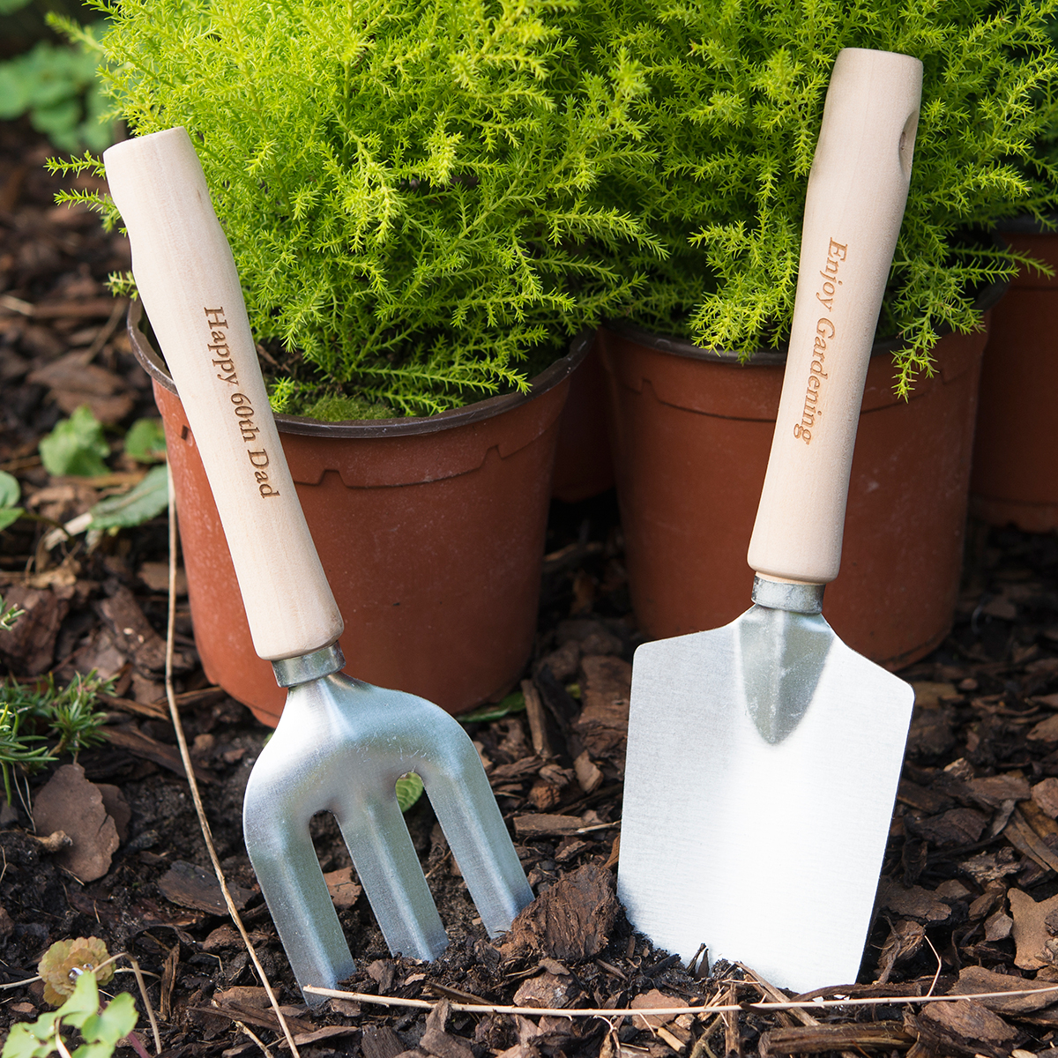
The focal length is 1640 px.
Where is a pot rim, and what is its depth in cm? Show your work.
Pixel: (376, 424)
Opposite edges: (145, 370), (564, 380)
Span in the image = sqrt((564 - 145)**2 + (380 - 370)**2) = 419 px
Physical span ~ 12.6 cm
Depth = focal length * physical span / span in the image = 1640 * 12.6 / 419 = 49.3 cm
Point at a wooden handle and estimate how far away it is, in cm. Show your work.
Pixel: (838, 310)
Opposite edges: (792, 577), (880, 52)
Span in the image = sqrt((880 - 792)**2 + (577 - 52)**2) = 532 px
Physical span ~ 15.0 cm
Depth = focal length * physical span / span in the image = 1640 * 15.0 / 532 = 46.2 cm
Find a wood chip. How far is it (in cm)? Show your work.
Pixel: (78, 822)
Opposite edges: (56, 768), (99, 877)
Span in the image = sqrt((99 - 56)**2 + (877 - 768)**2) = 117 px
Physical span ~ 3.6 cm
Depth = focal length * physical span / span in the image = 1640 * 3.6 / 117 = 50.5 cm
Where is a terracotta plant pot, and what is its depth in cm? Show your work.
Pixel: (392, 540)
Opposite edges: (183, 556), (545, 528)
Span in the image = sqrt((545 - 183)**2 + (556 - 528)**2) = 363 px
Physical span ~ 11.5 cm
Depth = focal length * physical span / span in the image = 1640 * 11.5 / 363 = 52.0 cm
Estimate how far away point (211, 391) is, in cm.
44.4
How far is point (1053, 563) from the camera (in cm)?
64.1
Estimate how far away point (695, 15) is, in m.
0.458
